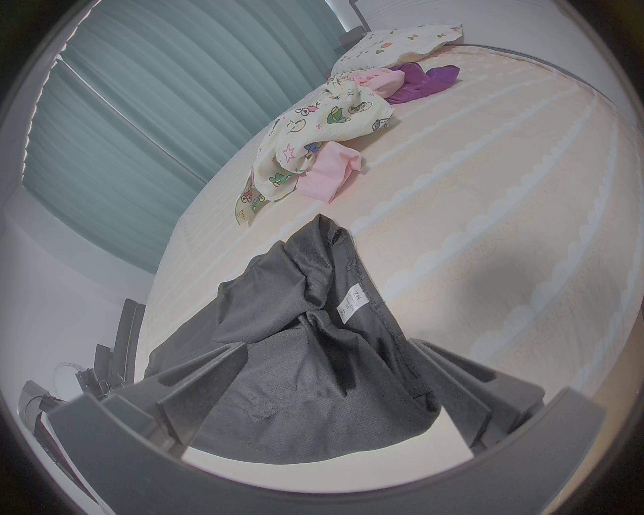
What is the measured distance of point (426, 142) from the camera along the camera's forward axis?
18.3 cm

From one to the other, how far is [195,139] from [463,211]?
1.724 meters

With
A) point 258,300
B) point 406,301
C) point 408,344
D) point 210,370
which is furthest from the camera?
point 258,300

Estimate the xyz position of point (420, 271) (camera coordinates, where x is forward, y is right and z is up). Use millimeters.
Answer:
(130, 81, -11)

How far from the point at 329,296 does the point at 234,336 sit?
119 mm

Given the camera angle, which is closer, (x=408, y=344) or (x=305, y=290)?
(x=408, y=344)

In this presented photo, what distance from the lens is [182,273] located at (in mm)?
459

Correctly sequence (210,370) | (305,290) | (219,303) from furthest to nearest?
(219,303)
(305,290)
(210,370)

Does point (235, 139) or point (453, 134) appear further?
point (235, 139)

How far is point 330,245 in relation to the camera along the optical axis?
18.1 centimetres

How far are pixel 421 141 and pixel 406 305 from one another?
0.217 m

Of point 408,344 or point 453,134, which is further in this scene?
point 453,134

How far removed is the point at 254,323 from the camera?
168mm

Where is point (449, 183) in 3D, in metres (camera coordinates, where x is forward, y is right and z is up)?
(0.145, 0.131, 0.076)

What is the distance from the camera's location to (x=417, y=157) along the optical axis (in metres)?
0.180

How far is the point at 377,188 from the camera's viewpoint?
0.193 m

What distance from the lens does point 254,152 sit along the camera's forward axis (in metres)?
0.642

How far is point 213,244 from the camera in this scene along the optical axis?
39.6 centimetres

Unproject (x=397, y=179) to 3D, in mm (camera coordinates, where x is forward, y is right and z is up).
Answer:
(183, 89, 92)

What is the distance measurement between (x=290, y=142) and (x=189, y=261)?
0.479m

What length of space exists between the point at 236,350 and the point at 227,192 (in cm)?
61.8

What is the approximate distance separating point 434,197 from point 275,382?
0.732ft

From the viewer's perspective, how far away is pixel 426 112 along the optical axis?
0.688 feet
